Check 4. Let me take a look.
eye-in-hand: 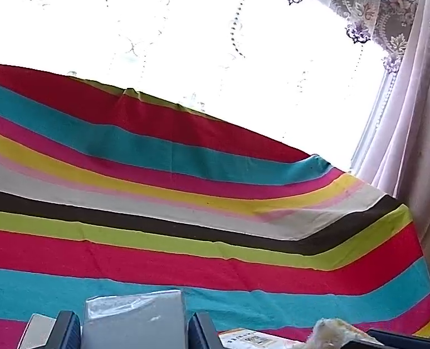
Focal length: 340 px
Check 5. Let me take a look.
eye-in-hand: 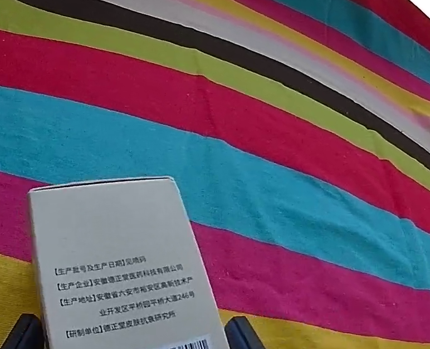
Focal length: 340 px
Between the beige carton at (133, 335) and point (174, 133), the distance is 14.7 centimetres.
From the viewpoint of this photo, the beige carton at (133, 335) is 8.4 centimetres away.
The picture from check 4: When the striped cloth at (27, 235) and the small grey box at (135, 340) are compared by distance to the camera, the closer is the small grey box.
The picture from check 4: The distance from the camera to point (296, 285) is 46.7 centimetres.
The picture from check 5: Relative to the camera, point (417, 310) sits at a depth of 21.9 centimetres.
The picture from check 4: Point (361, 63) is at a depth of 82.2 centimetres.
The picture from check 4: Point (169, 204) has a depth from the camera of 55.6 centimetres.
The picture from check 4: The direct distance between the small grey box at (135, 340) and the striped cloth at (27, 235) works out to 27.9 centimetres.
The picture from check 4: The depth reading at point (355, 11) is 78.0 centimetres.
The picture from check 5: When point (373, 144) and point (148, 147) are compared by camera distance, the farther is point (373, 144).
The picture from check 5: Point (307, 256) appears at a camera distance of 19.8 centimetres.
